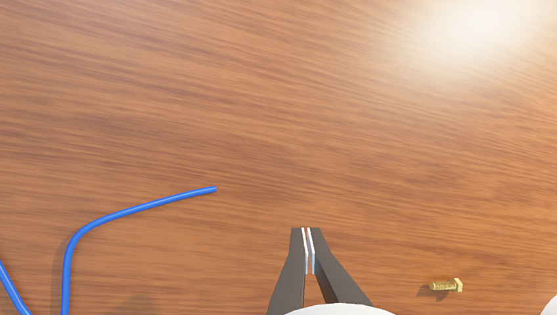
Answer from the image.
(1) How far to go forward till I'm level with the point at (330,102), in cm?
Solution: 6 centimetres forward.
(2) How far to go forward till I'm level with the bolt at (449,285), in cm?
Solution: 6 centimetres forward.
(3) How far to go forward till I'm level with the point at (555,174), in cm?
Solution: 11 centimetres forward.
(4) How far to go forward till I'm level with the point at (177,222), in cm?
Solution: 2 centimetres forward.
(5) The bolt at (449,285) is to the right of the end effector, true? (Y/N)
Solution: Y
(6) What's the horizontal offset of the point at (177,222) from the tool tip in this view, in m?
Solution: My estimate is 0.07 metres left.
